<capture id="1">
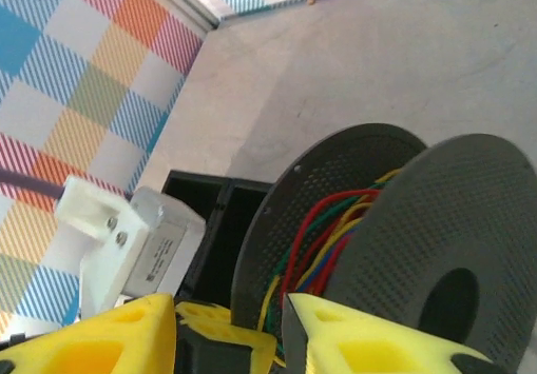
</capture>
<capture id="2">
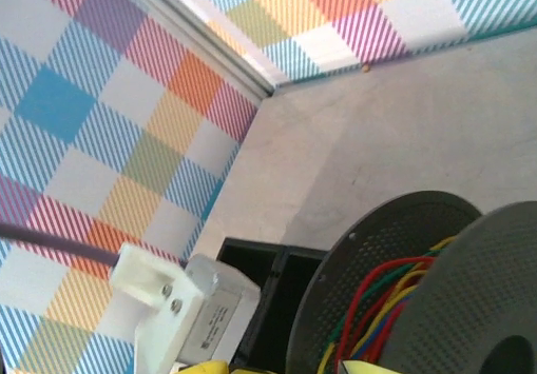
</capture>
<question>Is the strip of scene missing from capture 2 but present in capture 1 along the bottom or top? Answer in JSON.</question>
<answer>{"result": "bottom"}</answer>
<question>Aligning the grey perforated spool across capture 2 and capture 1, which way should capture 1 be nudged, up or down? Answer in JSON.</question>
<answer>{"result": "down"}</answer>
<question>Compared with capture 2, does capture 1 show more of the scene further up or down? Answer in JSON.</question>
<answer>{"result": "down"}</answer>
